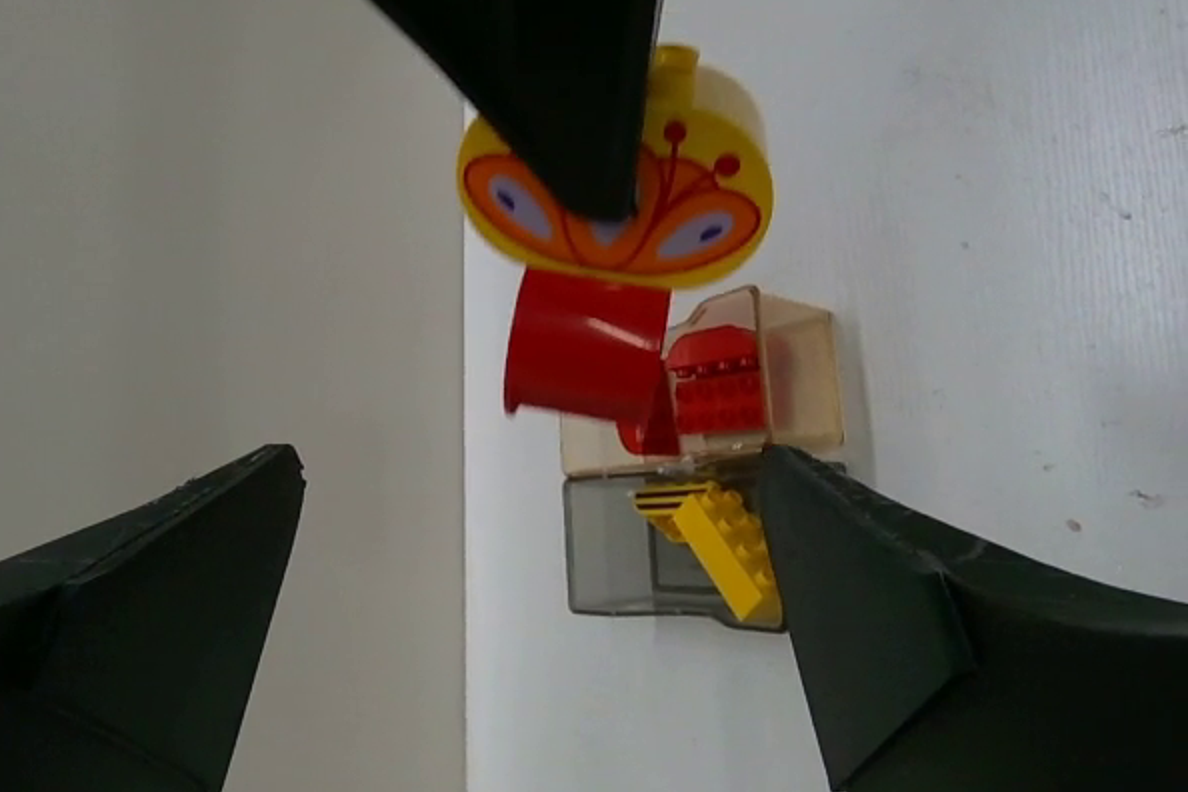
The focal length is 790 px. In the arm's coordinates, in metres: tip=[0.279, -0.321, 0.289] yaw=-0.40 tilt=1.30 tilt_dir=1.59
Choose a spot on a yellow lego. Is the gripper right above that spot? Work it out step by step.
Yellow lego: pixel (723, 535)
Where the gripper would land: (1115, 486)
Gap right in the image ≈ -0.142 m
Gap up in the image ≈ -0.018 m
Image right, in the arm's axes = (cos(yaw), sin(yaw)) = (cos(-0.40), sin(-0.40)) = (0.921, -0.389)
Image up, in the arm's axes = (-sin(yaw), cos(yaw)) = (0.389, 0.921)
Move = gap right × image right + gap up × image up = -0.142 × (0.921, -0.389) + (-0.018) × (0.389, 0.921) = (-0.138, 0.039) m
Target = tip + move = (0.279, -0.321) + (-0.138, 0.039) = (0.141, -0.282) m
Length of the move = √((-0.138)² + 0.039²) = 0.143 m
Lined up (within 0.02 m)? 0.143 ≥ 0.02, so no
